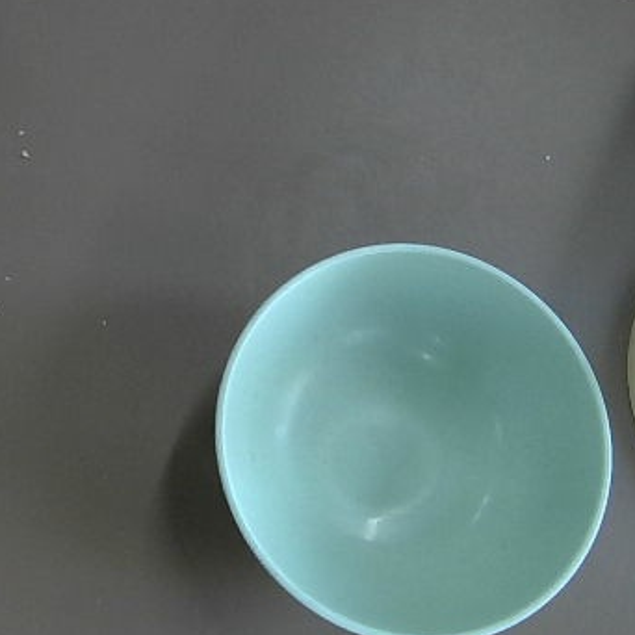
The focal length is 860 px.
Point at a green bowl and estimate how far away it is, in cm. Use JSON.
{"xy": [414, 435], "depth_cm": 33.7}
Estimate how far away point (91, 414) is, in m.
0.343
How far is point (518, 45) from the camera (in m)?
0.391
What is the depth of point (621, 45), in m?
0.393
